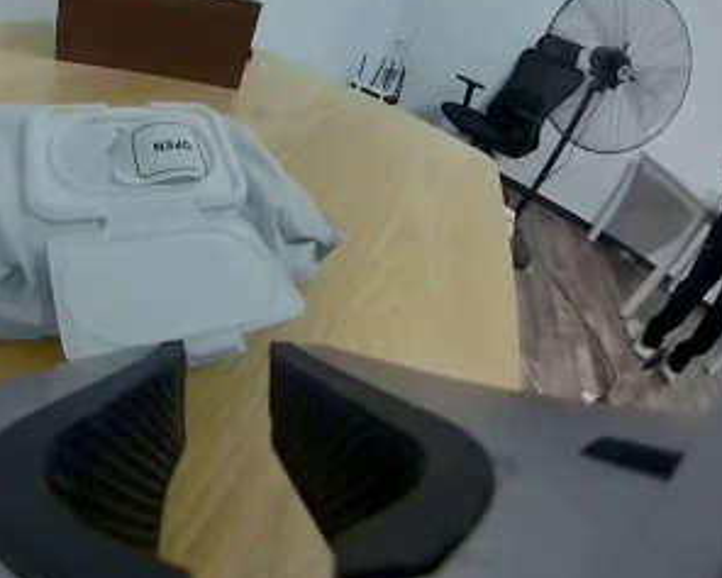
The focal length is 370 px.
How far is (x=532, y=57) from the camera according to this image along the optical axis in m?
2.249

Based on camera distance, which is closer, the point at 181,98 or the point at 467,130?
the point at 181,98

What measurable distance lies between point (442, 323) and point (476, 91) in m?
2.788

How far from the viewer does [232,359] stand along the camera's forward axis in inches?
6.18

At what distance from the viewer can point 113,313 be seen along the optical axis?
11.1cm

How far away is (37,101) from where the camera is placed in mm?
180

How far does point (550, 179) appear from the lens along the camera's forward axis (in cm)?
288.8

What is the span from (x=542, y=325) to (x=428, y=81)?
1.836m

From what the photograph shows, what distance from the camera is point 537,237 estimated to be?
253.8 cm

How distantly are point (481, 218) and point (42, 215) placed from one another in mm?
361

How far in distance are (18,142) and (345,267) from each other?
0.189 m

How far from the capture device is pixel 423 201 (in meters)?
0.339

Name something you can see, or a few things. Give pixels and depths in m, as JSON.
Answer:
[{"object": "pack", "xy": [108, 186], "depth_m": 0.121}]

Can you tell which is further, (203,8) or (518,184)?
(518,184)

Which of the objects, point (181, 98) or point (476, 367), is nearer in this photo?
point (476, 367)

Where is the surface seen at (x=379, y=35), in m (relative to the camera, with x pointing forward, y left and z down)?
(2.034, -0.218, -1.569)

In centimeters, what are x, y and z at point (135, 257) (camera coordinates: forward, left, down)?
(12.1, 8.3, -0.8)

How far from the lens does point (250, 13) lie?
0.279 m
